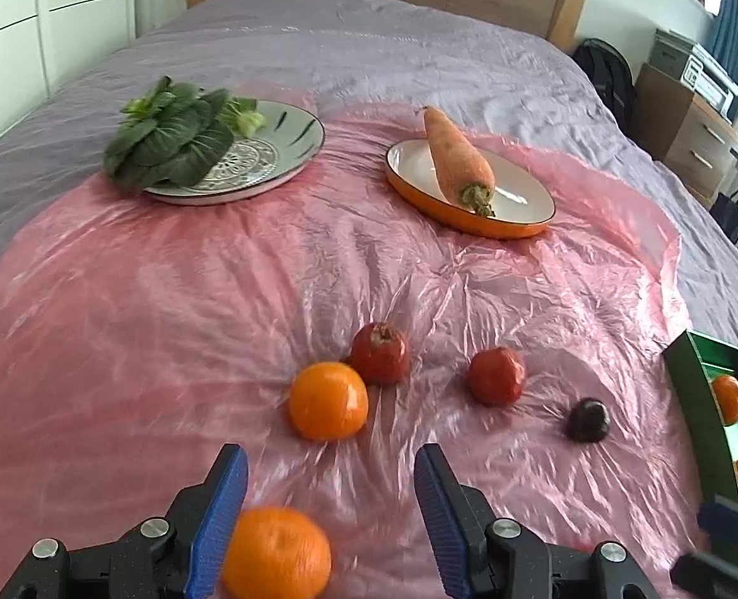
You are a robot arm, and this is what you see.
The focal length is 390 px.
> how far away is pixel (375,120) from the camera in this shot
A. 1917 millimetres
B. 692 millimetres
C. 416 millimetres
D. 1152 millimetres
C.
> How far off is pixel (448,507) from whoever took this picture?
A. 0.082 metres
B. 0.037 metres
A.
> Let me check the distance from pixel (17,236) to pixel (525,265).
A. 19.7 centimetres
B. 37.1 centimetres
B.
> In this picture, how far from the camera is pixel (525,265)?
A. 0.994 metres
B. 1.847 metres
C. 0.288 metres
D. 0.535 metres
C.
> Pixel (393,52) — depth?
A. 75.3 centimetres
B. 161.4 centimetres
A.
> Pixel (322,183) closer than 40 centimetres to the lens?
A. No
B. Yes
B.
